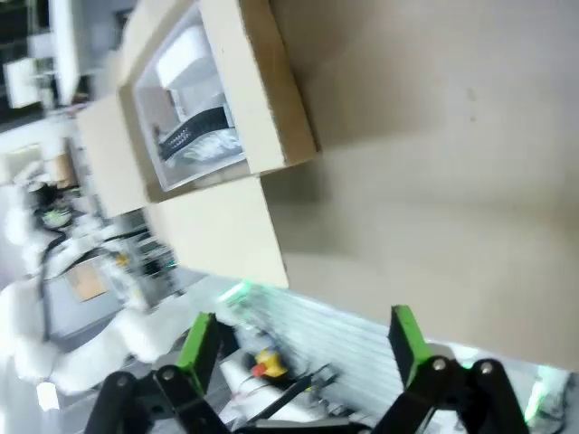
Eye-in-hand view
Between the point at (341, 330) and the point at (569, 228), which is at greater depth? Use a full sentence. Comparing how far the point at (341, 330) and the point at (569, 228) are from the camera, the farther is the point at (341, 330).
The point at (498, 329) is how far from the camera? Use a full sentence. The point at (498, 329) has a depth from the camera of 29.3 cm.
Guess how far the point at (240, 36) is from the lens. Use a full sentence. In camera coordinates, the point at (240, 36) has a depth of 28.6 cm.
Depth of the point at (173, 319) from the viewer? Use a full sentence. The distance between the lens and the point at (173, 319) is 82.4 cm.
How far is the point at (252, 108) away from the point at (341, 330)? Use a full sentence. Taking depth into account, the point at (252, 108) and the point at (341, 330) are 56.7 cm apart.
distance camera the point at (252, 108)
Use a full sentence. The distance from the camera to the point at (252, 108) is 31.5 cm.
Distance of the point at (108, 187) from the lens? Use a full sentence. In camera coordinates, the point at (108, 187) has a depth of 63.4 cm.
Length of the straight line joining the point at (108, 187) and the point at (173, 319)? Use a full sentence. The point at (108, 187) and the point at (173, 319) are 39.6 cm apart.
